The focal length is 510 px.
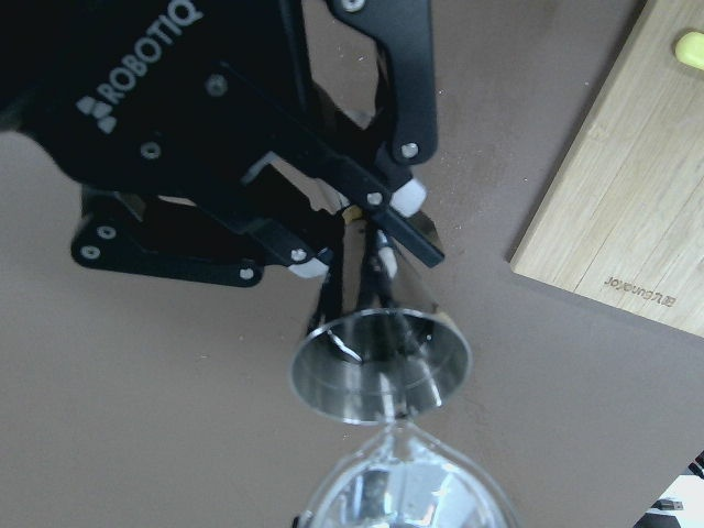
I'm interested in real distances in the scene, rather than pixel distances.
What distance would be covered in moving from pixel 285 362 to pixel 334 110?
465 millimetres

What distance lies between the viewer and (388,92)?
0.435 feet

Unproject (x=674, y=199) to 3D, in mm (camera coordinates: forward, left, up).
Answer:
(442, -280, 55)

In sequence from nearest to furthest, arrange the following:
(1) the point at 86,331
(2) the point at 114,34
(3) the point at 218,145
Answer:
(2) the point at 114,34 < (3) the point at 218,145 < (1) the point at 86,331

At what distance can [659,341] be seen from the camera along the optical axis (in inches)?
20.57

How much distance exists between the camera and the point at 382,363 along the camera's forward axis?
0.15 m

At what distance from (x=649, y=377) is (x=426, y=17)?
1.808ft

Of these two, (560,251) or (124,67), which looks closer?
(124,67)

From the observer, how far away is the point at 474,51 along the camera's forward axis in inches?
16.54

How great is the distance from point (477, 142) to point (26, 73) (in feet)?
1.29

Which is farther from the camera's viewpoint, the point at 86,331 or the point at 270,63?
the point at 86,331

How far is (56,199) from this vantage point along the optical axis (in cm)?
51.8

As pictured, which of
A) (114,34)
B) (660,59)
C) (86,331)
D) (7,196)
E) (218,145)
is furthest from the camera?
(86,331)

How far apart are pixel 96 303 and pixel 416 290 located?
53.3cm

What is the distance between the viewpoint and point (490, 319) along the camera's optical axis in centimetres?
53.1

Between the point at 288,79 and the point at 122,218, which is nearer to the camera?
the point at 288,79

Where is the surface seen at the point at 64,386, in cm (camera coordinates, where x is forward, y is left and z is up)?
(63.2, 36.0, -15.5)

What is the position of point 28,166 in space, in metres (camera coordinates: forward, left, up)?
(0.505, 0.324, 0.095)

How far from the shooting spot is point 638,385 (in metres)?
0.55

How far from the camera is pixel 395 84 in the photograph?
0.13 meters

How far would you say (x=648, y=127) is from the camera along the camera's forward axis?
1.372ft

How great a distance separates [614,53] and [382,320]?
0.38 metres

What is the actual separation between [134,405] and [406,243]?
1.887ft
